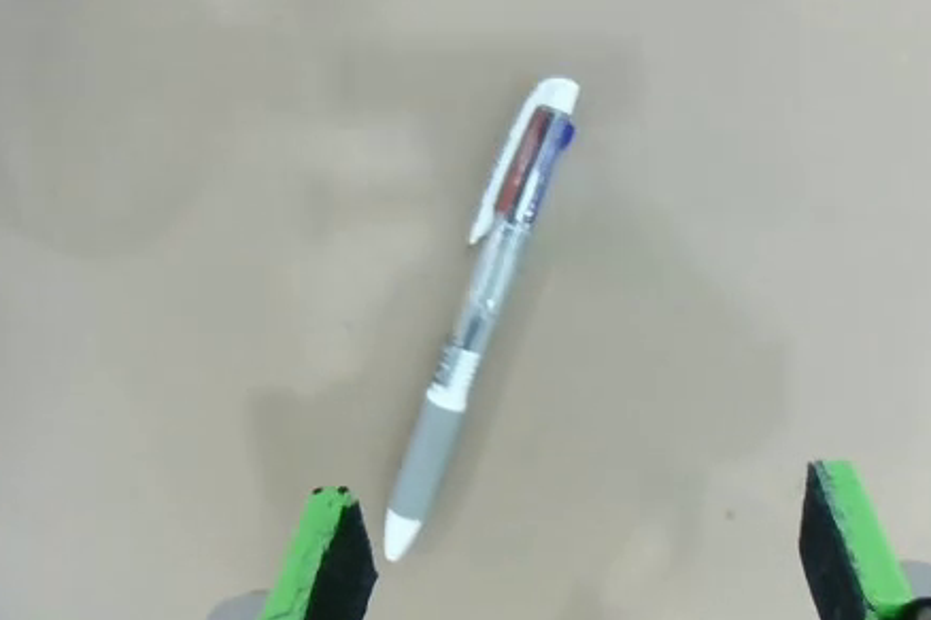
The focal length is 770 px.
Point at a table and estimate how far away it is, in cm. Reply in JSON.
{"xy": [912, 109], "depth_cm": 21.4}
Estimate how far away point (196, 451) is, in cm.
20.3
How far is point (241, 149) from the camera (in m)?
0.190
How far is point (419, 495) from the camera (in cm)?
20.6
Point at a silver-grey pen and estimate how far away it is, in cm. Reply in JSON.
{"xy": [489, 306], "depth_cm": 20.1}
